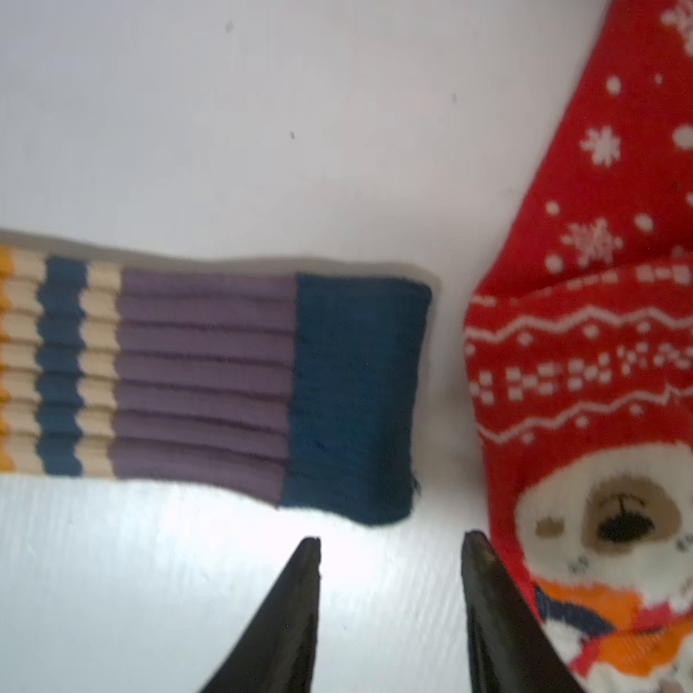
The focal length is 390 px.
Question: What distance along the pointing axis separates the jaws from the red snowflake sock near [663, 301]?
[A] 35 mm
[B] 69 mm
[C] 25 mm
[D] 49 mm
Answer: D

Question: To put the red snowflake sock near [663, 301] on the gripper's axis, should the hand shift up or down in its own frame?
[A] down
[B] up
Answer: B

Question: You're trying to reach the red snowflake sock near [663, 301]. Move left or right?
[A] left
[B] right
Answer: B

